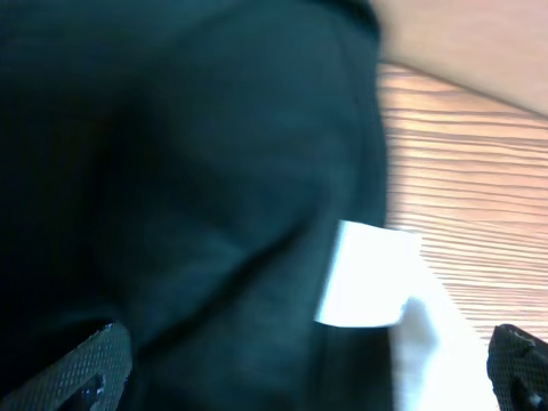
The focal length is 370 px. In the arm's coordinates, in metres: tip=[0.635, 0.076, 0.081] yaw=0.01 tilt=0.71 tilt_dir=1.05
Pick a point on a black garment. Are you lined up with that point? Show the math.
Black garment: pixel (167, 152)
Where the gripper would land if it went straight down: (239, 301)
Offset right in the image ≈ -0.036 m
Offset up in the image ≈ 0.066 m
Image right, in the arm's axes = (cos(yaw), sin(yaw)) = (cos(0.01), sin(0.01)) = (1.000, 0.010)
Image up, in the arm's axes = (-sin(yaw), cos(yaw)) = (-0.010, 1.000)
Move = offset right × image right + offset up × image up = -0.036 × (1.000, 0.010) + 0.066 × (-0.010, 1.000) = (-0.037, 0.066) m
Goal = tip + move = (0.635, 0.076) + (-0.037, 0.066) = (0.598, 0.142) m
Length of the move = √((-0.037)² + 0.066²) = 0.076 m
Lined up (within 0.02 m)? 0.076 ≥ 0.02, so no
